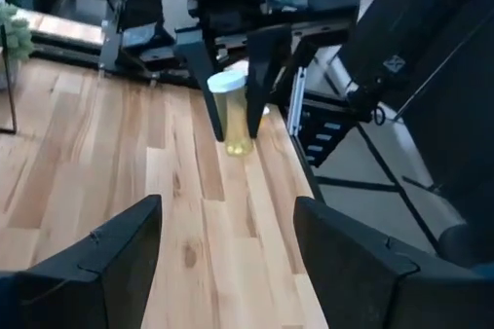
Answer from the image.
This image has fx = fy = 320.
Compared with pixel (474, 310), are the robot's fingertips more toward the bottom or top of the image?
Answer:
top
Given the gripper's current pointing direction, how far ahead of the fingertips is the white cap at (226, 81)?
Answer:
5.9 inches
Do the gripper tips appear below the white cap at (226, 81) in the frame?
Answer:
yes
